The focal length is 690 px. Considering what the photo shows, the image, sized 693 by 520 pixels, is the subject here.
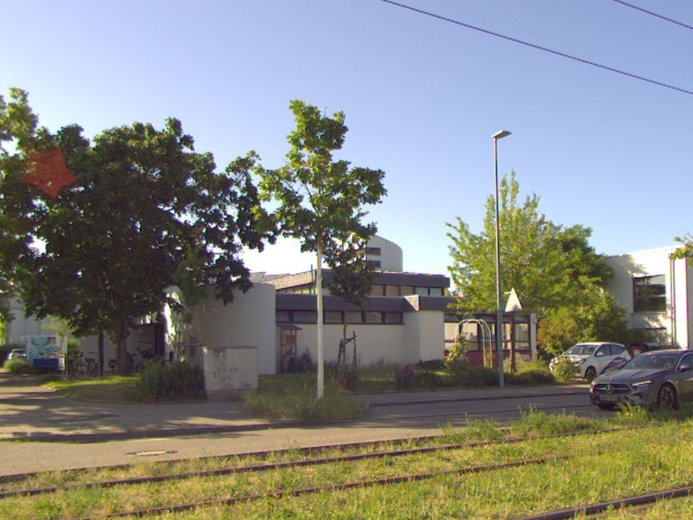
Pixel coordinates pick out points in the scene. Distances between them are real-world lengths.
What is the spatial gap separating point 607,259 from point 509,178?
2661cm

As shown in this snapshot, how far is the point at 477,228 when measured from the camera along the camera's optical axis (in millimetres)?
26756

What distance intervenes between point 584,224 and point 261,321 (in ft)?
97.5

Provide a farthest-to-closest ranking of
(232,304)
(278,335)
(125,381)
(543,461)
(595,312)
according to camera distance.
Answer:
(595,312) > (278,335) > (232,304) > (125,381) > (543,461)

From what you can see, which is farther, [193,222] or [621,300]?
[621,300]

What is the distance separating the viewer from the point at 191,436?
12.0 metres

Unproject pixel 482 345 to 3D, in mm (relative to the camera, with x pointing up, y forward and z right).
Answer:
(-4370, 36622, 7217)

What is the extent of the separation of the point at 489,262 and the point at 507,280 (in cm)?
90

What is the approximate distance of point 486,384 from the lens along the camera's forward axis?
73.5 ft

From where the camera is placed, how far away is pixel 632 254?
4794 cm

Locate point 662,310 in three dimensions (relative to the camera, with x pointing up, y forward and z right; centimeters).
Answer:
(-320, 4566, 2067)

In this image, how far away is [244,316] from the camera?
28.9 meters

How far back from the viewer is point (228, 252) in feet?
91.6

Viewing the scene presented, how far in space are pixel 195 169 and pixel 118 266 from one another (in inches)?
228

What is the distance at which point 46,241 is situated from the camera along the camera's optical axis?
2234 cm

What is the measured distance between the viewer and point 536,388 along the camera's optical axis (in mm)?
21142

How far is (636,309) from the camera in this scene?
47.3 m

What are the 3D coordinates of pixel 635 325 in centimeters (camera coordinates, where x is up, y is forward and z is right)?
(-401, 4341, 1804)

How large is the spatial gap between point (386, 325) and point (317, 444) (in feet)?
85.9

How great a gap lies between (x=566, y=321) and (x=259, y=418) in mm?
32044

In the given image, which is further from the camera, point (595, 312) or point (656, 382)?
point (595, 312)

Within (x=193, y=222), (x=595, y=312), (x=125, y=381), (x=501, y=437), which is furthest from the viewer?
(x=595, y=312)
